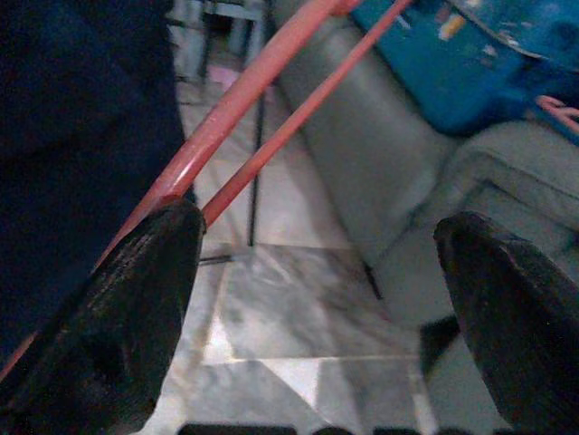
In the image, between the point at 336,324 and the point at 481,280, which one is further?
the point at 336,324

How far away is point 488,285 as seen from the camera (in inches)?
3.02

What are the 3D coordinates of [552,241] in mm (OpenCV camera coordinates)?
(370, 39, 522)

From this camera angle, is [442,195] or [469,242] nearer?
[469,242]

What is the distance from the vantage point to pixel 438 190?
2.202ft

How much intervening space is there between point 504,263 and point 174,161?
0.276 ft

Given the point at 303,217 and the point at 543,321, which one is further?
the point at 303,217

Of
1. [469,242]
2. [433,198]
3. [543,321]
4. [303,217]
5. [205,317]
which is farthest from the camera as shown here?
[303,217]

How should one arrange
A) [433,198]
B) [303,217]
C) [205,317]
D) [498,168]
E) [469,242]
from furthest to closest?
1. [303,217]
2. [205,317]
3. [433,198]
4. [498,168]
5. [469,242]

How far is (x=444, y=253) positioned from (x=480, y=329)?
2.3cm

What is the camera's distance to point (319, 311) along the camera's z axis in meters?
0.88

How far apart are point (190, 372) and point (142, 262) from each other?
743 mm

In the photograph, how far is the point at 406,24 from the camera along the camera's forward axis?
2.560 ft

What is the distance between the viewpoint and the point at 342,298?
918 millimetres

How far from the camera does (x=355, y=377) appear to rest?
806 mm

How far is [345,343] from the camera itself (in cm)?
84.7

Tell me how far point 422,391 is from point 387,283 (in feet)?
0.82

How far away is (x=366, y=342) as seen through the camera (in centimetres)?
86.2

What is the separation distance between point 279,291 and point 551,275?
841mm

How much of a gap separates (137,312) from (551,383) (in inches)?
2.74

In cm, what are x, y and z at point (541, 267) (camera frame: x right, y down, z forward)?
(4.6, 1.0, 6.8)

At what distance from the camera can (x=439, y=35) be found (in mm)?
687

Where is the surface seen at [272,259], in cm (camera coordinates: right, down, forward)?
(-5.1, 11.6, 93.7)
